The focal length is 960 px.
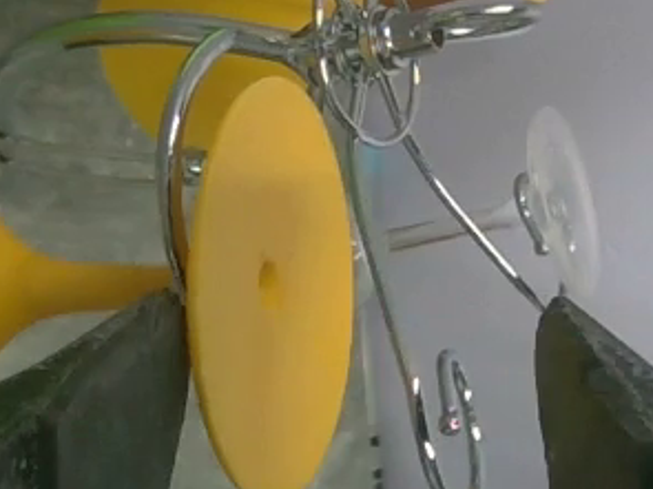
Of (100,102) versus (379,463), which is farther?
(379,463)

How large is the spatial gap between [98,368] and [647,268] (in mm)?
731

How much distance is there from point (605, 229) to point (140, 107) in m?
0.508

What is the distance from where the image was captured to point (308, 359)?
0.181 m

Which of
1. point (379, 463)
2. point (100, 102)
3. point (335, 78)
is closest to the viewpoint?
point (335, 78)

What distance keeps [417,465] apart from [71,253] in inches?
16.73

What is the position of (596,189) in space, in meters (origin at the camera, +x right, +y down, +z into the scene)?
(0.234, -0.048, 0.806)

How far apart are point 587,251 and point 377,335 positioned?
0.558 meters

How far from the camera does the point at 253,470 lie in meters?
0.159

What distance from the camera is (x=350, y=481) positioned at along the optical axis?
81.9 cm

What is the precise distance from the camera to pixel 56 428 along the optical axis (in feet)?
0.310

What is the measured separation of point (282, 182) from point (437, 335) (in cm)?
72.6

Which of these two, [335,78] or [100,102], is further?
[100,102]

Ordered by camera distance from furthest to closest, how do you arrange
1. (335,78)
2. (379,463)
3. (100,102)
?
1. (379,463)
2. (100,102)
3. (335,78)

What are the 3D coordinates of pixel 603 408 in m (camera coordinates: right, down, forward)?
(0.029, 0.017, 0.098)

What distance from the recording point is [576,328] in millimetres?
122

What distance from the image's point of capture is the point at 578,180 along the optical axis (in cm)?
34.5

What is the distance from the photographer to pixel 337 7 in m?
0.257

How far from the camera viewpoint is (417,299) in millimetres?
895

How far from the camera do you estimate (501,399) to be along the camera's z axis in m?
0.847

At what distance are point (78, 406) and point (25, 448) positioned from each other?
0.037ft

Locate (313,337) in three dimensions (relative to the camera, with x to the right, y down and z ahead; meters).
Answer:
(-0.002, 0.017, 0.183)
